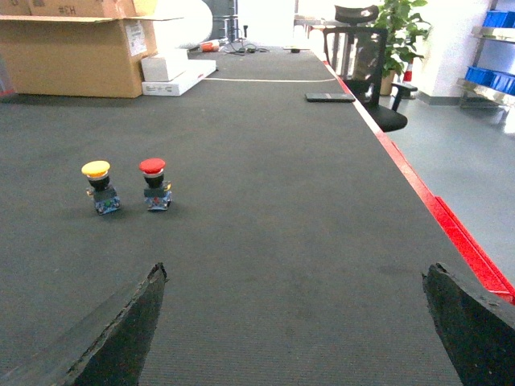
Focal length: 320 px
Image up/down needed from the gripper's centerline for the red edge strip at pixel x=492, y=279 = down
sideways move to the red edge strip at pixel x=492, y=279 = right by 0.272 m
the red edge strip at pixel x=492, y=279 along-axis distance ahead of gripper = 0.225 m
